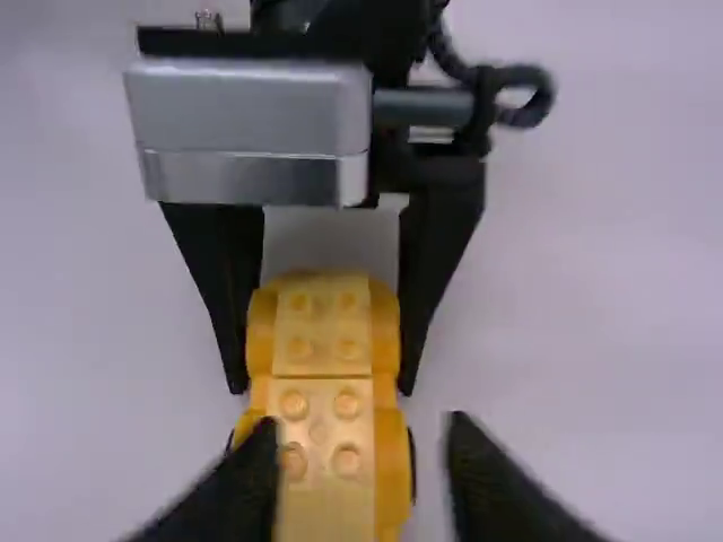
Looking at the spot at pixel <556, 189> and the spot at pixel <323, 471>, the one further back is the spot at pixel <556, 189>.
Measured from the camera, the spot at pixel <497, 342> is 19.1cm away.
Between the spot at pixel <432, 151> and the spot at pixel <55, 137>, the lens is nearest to the spot at pixel <432, 151>.
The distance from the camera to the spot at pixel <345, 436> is 12.1cm.
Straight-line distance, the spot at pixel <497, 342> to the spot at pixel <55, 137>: 24.9cm.
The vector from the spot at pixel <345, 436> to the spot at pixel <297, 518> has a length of 2.3cm.
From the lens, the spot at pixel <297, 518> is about 11.1cm away.
